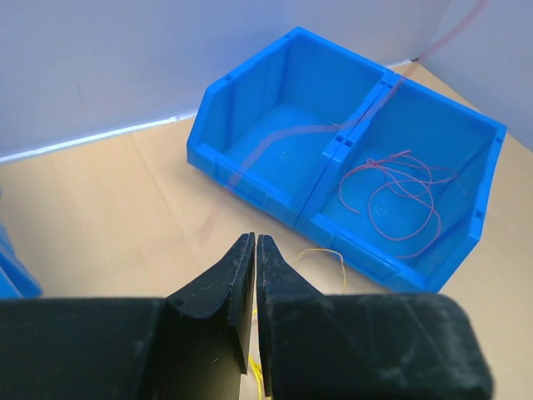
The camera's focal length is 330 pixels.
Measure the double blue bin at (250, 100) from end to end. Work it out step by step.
Real size ≈ 30.0 cm
Endpoints: (205, 89), (483, 224)
Apparent size = √((483 - 205)² + (224 - 89)²) = 309 px
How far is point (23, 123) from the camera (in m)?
0.371
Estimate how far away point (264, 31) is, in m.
0.448
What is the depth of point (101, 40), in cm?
34.7
